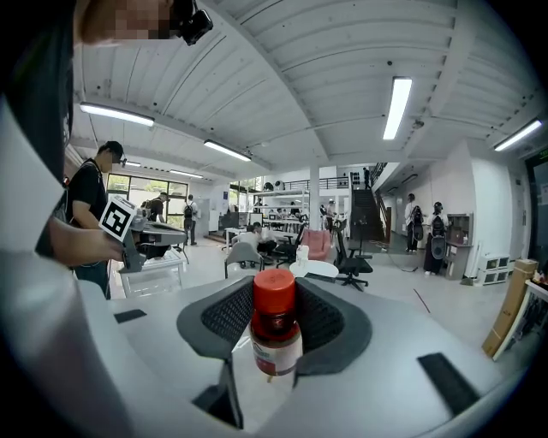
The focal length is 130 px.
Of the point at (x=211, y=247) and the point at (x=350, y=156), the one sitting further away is the point at (x=211, y=247).
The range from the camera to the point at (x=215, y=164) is 4.3 m.
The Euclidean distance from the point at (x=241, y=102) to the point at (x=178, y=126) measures 1.3 m.
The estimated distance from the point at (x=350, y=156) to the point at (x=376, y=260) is 2.8 m.
